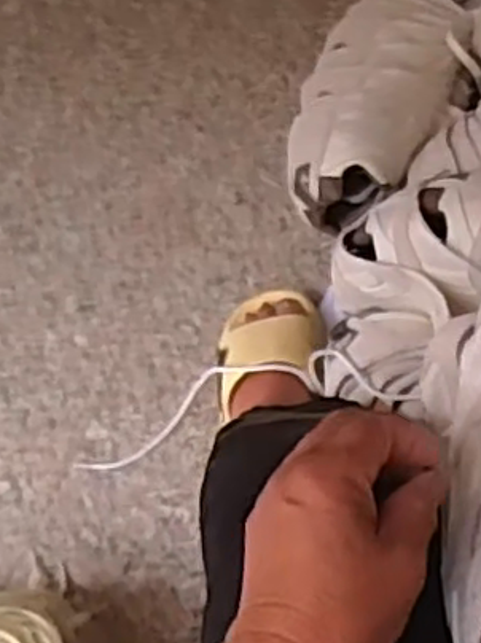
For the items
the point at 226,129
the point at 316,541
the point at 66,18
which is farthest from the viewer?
the point at 66,18

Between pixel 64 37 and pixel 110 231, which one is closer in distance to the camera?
pixel 110 231

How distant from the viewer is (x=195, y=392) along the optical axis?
0.98m

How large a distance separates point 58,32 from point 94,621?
2.402 feet

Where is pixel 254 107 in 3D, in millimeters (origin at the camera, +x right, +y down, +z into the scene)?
(16, -251, 1155)

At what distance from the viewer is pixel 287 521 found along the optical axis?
387 millimetres

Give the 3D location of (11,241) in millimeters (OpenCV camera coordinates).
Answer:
(-248, -90, 1119)

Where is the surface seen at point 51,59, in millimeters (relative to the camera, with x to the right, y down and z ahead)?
(-234, -328, 1254)

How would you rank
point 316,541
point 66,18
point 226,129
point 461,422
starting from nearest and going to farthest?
point 316,541, point 461,422, point 226,129, point 66,18

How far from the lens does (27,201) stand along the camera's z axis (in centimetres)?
114.1

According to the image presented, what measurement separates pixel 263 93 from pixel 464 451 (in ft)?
2.48

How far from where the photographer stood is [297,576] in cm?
37.6

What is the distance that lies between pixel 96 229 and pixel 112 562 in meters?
0.36

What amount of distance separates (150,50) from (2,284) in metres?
0.36

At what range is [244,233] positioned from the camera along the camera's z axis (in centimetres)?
107.8

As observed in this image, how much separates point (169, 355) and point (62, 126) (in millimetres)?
348

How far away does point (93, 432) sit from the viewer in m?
0.99

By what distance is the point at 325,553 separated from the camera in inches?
14.69

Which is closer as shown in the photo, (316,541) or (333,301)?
(316,541)

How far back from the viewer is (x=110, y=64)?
4.073ft

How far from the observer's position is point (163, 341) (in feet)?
3.38

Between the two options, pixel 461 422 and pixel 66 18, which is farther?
pixel 66 18

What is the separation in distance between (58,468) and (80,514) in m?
0.05
